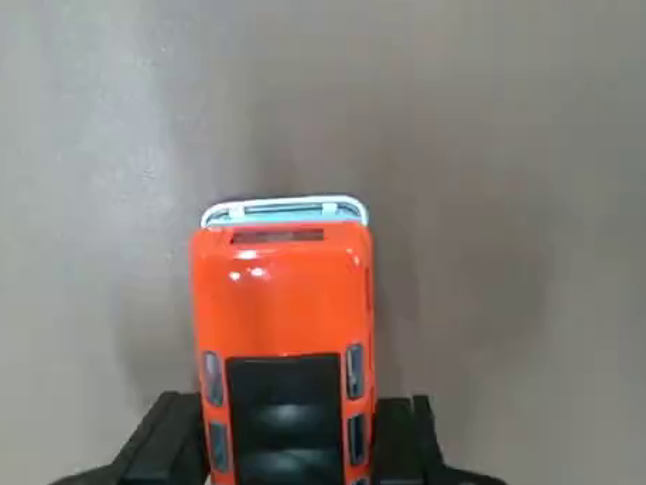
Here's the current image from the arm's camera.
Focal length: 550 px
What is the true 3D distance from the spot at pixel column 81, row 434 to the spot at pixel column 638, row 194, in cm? 20.2 centimeters
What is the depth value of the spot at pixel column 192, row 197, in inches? 6.8 inches
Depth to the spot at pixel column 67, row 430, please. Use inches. 7.1 inches
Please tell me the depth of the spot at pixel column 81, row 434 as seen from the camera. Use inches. 7.1 inches
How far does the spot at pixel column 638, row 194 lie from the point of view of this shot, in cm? 18.1 centimeters
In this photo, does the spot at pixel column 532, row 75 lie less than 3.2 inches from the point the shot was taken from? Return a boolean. false
